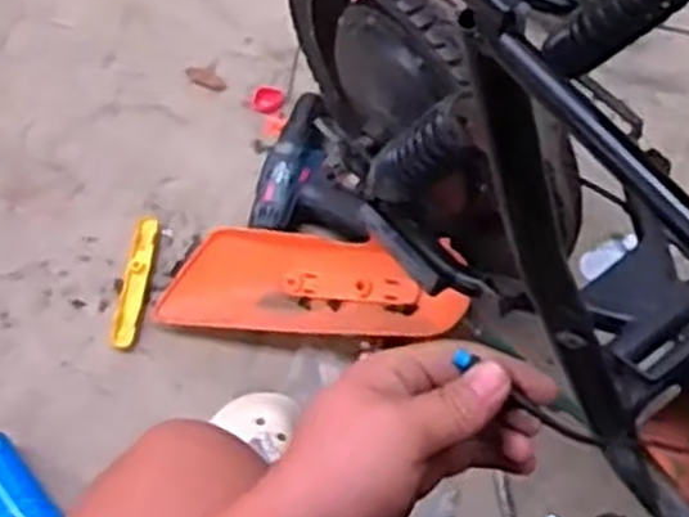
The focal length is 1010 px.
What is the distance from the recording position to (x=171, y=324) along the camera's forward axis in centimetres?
115.6

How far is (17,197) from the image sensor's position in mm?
1214

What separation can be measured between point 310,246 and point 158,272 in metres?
0.18

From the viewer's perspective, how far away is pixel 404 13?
81.5 centimetres

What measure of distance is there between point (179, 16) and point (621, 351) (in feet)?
2.50

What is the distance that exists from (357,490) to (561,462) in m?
0.67

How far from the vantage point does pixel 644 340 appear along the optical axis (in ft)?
2.68

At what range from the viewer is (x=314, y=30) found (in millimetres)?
1035

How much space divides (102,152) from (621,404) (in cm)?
72.6

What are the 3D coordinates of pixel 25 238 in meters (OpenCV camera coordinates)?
(-0.377, -0.024, 1.205)

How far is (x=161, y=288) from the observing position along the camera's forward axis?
1.16 meters

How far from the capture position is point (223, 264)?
3.782 ft

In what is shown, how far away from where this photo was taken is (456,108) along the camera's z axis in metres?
0.64

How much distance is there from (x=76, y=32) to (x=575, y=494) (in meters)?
0.82

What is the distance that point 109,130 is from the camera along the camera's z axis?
1.25m

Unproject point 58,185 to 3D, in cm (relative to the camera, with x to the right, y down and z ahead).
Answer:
(-34.3, -8.8, 122.2)

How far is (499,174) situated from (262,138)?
0.66 meters

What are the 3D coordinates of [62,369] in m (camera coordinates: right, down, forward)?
(-0.318, 0.125, 1.153)
